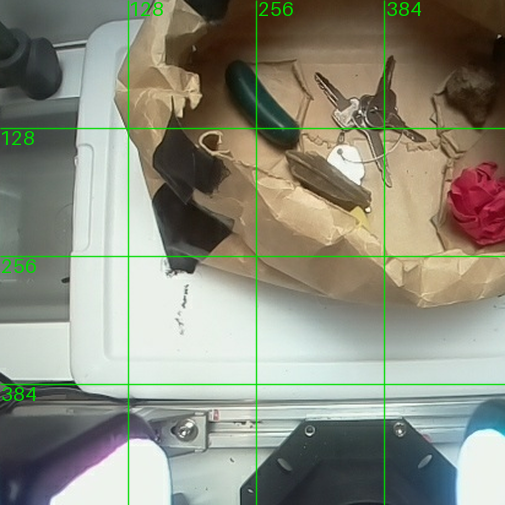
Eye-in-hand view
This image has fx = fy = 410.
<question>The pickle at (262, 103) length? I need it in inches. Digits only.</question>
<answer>3.0</answer>
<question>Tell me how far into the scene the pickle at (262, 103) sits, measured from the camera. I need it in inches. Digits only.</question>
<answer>11.0</answer>
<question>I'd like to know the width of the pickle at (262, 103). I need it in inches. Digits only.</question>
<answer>0.9</answer>
